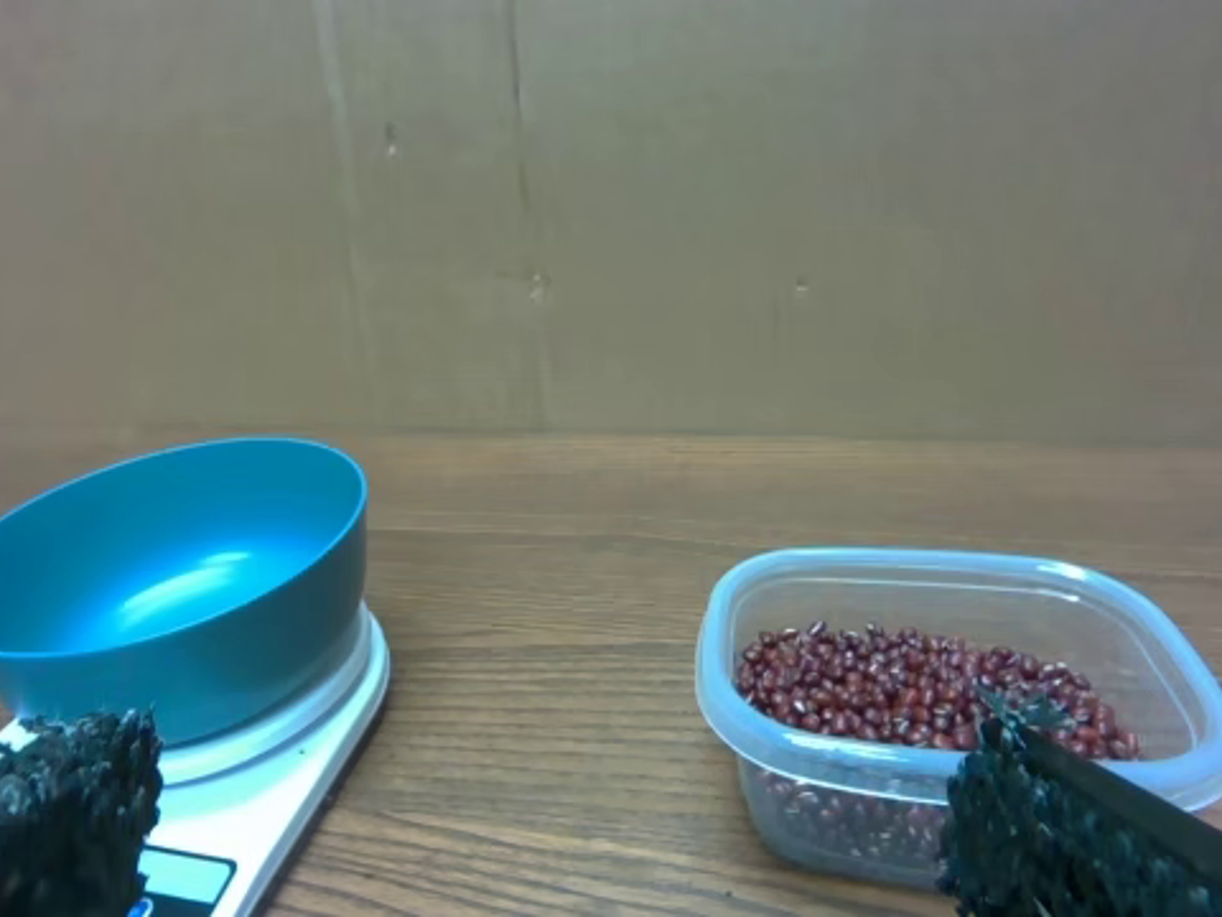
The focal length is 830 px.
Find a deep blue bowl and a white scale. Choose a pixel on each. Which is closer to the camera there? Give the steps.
Deep blue bowl: pixel (156, 589), depth ≈ 40.2 cm
White scale: pixel (253, 778), depth ≈ 31.5 cm
Comparison: 31.5 < 40.2
Closer: white scale
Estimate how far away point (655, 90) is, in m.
0.55
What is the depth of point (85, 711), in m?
0.28
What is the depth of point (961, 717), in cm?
28.8
